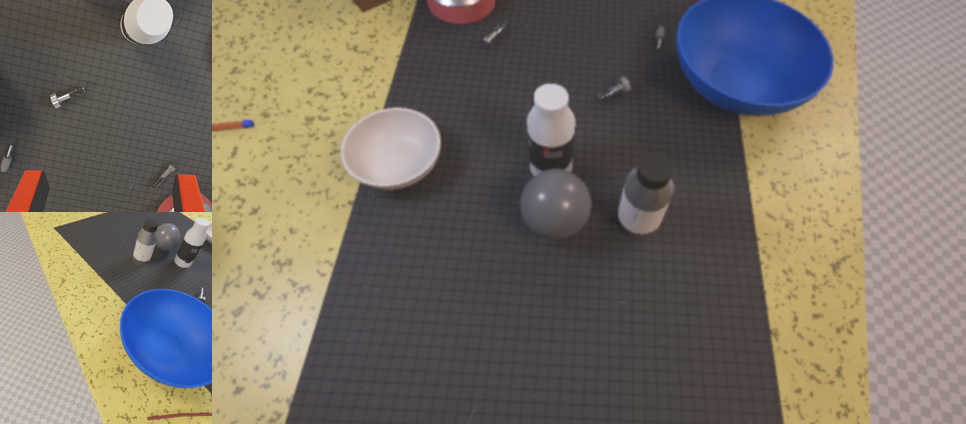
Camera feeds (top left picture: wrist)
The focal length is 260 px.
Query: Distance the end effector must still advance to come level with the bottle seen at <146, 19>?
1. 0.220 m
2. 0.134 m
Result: 2.
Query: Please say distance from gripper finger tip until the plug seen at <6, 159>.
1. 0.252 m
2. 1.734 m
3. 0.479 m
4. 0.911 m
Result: 1.
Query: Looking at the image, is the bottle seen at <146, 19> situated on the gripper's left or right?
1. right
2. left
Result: 1.
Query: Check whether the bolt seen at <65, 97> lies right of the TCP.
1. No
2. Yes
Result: 1.
